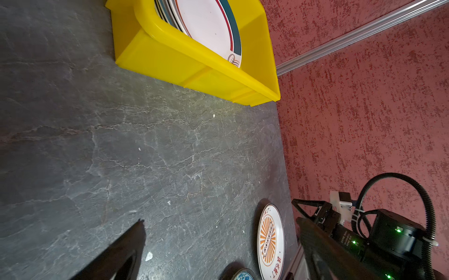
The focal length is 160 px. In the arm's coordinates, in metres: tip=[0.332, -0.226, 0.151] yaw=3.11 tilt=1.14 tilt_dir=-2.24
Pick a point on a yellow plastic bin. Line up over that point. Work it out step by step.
Yellow plastic bin: at (194, 65)
Going straight down, the gripper lands at: (123, 215)
Gap right in the picture ≈ 0.022 m
Gap up in the picture ≈ 0.169 m
Picture right, in the arm's axes = (cos(yaw), sin(yaw)) = (cos(3.11), sin(3.11)) = (-1.000, 0.032)
Picture up, in the arm's axes = (-sin(yaw), cos(yaw)) = (-0.032, -1.000)
Move = gap right × picture right + gap up × picture up = 0.022 × (-1.000, 0.032) + 0.169 × (-0.032, -1.000) = (-0.027, -0.168) m
Target = tip + move = (0.332, -0.226) + (-0.027, -0.168) = (0.305, -0.394) m
Length of the move = √((-0.027)² + (-0.168)²) = 0.170 m
Lined up already (within 0.02 m)? 0.170 ≥ 0.02, so no
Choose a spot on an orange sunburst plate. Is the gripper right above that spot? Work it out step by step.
Orange sunburst plate: at (270, 239)
Going straight down, the gripper lands at: (123, 215)
Gap right in the picture ≈ 0.388 m
Gap up in the picture ≈ -0.082 m
Picture right, in the arm's axes = (cos(yaw), sin(yaw)) = (cos(3.11), sin(3.11)) = (-1.000, 0.032)
Picture up, in the arm's axes = (-sin(yaw), cos(yaw)) = (-0.032, -1.000)
Move = gap right × picture right + gap up × picture up = 0.388 × (-1.000, 0.032) + (-0.082) × (-0.032, -1.000) = (-0.385, 0.094) m
Target = tip + move = (0.332, -0.226) + (-0.385, 0.094) = (-0.053, -0.132) m
Length of the move = √((-0.385)² + 0.094²) = 0.396 m
Lined up (within 0.02 m)? 0.396 ≥ 0.02, so no
